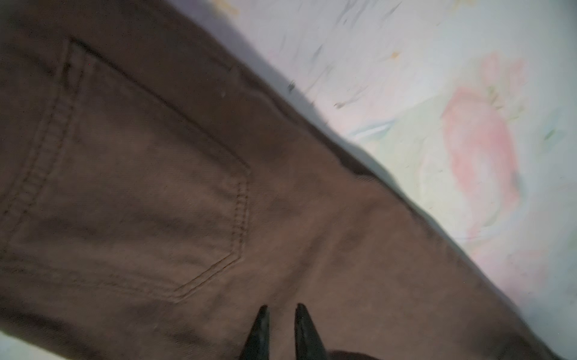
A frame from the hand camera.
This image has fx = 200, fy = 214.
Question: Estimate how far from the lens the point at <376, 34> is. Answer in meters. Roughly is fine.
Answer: ~0.17 meters.

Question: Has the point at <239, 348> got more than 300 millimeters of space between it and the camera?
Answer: No.

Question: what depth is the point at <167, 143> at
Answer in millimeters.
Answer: ~130 millimeters.

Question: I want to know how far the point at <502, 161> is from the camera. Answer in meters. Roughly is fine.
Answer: ~0.24 meters.

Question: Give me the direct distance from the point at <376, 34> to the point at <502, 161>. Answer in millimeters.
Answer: ~214 millimeters.

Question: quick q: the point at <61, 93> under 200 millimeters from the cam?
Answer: Yes.

